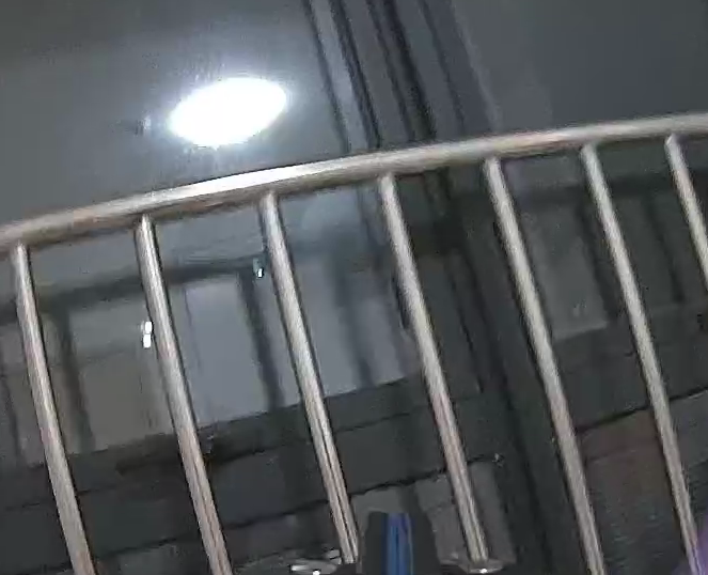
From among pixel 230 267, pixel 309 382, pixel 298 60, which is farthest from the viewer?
pixel 298 60

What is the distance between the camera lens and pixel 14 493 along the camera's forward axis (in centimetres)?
79.2

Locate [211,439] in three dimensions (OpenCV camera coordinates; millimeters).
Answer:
(-156, 165, 856)

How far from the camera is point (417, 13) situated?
41.25 inches

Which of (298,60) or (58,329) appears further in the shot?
(298,60)

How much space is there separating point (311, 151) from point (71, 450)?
0.466 meters

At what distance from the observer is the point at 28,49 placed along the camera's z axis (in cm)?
95.8

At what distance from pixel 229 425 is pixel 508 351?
335 millimetres

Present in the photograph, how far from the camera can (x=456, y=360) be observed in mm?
939

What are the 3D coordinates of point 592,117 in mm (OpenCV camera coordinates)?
(337, -246, 1090)

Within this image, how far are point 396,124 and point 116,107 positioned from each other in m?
0.358

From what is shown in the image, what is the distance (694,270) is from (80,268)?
77.6 cm

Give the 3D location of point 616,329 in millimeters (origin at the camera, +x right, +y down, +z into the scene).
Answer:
(335, 52, 983)

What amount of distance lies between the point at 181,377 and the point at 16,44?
0.529m

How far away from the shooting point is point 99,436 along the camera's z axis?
2.712 feet

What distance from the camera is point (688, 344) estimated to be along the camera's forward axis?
0.982m

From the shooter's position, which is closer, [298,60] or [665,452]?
[665,452]

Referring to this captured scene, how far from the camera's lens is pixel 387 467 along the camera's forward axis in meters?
0.892

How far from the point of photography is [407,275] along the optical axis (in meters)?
0.857

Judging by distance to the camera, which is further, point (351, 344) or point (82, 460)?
point (351, 344)

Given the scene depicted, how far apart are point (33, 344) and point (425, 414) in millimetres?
441

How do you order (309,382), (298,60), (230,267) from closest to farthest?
(309,382), (230,267), (298,60)

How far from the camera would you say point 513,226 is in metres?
0.886
